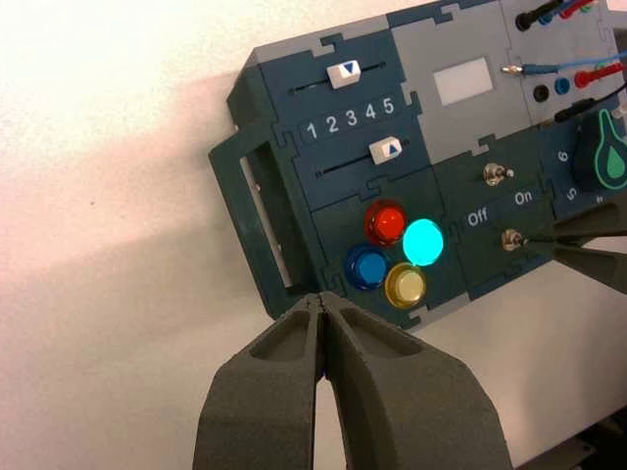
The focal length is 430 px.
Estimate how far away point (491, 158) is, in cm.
32.3
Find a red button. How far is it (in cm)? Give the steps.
Position in the image: (383, 214)
Edges: (385, 201), (385, 245)
Apparent size = 245 − 201 = 44 px
Physical size ≈ 3.0 cm
Distance from the camera = focal length × physical size ÷ apparent size = 430 × 3.0 ÷ 44 = 29.3 cm
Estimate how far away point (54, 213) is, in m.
0.30
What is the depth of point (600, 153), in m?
0.33
